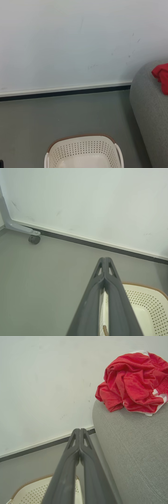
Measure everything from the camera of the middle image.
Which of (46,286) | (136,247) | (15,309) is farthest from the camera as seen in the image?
(136,247)

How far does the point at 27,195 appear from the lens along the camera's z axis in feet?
2.275

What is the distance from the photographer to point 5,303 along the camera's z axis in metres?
0.499

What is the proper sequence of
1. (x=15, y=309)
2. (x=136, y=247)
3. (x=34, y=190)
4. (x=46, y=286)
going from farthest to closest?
(x=136, y=247), (x=34, y=190), (x=46, y=286), (x=15, y=309)

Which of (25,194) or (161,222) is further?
(25,194)

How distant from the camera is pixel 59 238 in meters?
0.830

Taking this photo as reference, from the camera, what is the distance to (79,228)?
2.478 ft

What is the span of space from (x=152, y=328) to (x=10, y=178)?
1.038 meters

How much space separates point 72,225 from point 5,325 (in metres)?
0.585

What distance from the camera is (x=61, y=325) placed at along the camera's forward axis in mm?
453

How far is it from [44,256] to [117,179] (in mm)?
571

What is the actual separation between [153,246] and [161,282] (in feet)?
0.825

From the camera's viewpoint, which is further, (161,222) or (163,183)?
(161,222)

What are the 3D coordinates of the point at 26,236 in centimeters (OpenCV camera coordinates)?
(-36.9, -9.9, 80.4)

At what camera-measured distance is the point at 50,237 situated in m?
0.831

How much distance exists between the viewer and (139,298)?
0.502m

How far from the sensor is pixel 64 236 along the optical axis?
810 mm

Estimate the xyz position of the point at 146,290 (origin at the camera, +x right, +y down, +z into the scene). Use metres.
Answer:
(0.283, 0.175, 0.468)

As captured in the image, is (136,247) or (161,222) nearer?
(161,222)

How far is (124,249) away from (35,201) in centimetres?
62.3

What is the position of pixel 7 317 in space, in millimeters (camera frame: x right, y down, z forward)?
(-293, 253, 459)

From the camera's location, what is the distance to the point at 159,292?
0.447 meters

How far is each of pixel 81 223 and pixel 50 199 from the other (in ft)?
0.705
